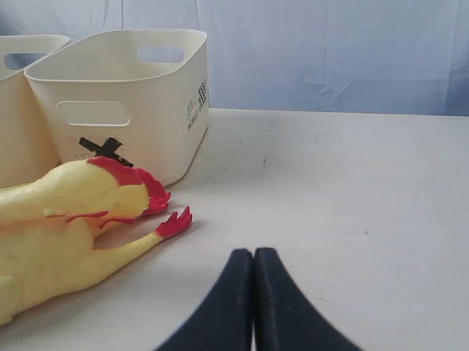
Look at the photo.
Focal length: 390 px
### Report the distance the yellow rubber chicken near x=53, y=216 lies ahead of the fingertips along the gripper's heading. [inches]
The approach depth from the fingertips to the yellow rubber chicken near x=53, y=216 is about 6.8 in.

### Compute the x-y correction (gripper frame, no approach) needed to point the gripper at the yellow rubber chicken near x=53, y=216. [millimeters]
In the end effector's frame, pointing the fingers straight at the yellow rubber chicken near x=53, y=216 calls for a shift of 150 mm left and 65 mm down.

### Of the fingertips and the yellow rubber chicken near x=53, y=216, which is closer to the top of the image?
The yellow rubber chicken near x=53, y=216 is closer to the top edge than the fingertips.

